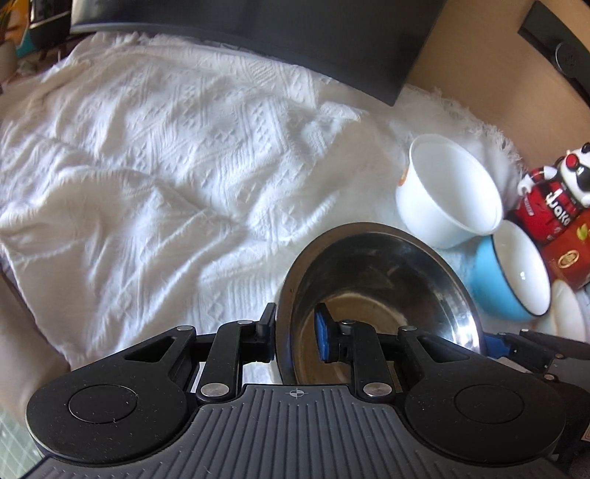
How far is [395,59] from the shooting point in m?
0.275

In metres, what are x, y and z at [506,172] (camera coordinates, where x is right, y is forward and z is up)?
(0.387, 0.384, 0.129)

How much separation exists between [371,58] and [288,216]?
23.9 cm

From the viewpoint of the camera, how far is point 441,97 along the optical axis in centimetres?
36.6

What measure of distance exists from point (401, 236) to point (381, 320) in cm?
6.2

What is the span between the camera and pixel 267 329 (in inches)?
4.08

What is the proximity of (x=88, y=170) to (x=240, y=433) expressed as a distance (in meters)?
0.278

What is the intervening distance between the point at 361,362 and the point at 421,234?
0.272 m

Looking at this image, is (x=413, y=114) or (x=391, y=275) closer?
(x=391, y=275)

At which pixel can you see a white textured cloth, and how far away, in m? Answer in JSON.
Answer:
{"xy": [166, 155], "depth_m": 0.263}

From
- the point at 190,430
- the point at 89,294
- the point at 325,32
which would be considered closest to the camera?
the point at 190,430

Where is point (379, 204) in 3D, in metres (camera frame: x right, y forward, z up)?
(0.103, 0.327, 0.047)

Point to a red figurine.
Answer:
[549,203]

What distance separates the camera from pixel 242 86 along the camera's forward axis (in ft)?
1.019

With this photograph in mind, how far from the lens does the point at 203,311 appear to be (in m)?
0.207

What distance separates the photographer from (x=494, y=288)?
0.249 metres

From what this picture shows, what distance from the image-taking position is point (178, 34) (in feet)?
1.079

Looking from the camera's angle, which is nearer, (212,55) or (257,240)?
(257,240)

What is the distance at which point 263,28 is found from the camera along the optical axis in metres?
0.299
